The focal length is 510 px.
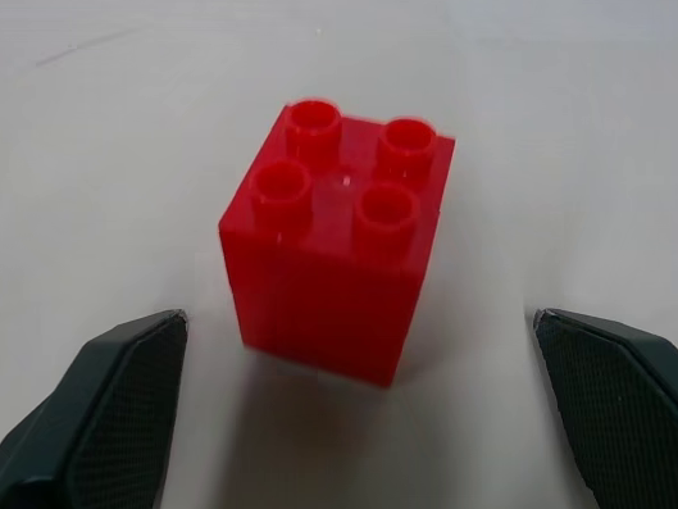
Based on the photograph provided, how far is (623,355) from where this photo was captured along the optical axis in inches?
2.88

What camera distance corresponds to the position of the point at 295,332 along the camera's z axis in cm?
9.1

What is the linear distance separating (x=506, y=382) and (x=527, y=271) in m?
0.03

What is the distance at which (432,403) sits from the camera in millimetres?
99

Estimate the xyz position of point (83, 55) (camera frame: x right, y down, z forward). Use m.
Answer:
(-0.089, -0.070, 0.174)

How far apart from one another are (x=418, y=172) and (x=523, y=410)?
0.169 ft

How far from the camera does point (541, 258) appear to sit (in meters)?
0.12

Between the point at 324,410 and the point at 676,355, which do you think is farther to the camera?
the point at 324,410

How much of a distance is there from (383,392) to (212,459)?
35mm

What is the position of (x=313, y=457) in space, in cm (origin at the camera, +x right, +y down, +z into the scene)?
(-0.5, 3.7, 9.1)

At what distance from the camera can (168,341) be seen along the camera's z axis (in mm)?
83

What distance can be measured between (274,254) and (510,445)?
57mm

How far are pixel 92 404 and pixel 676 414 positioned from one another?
71 mm

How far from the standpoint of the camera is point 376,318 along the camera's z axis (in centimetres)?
8.1

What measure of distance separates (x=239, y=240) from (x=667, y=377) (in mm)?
62

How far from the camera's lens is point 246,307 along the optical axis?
89 mm

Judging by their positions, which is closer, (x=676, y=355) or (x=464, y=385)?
(x=676, y=355)

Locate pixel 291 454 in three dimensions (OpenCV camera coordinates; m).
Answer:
(-0.009, 0.037, 0.092)

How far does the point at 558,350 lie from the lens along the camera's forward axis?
0.291 feet

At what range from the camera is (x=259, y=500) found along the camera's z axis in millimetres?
86
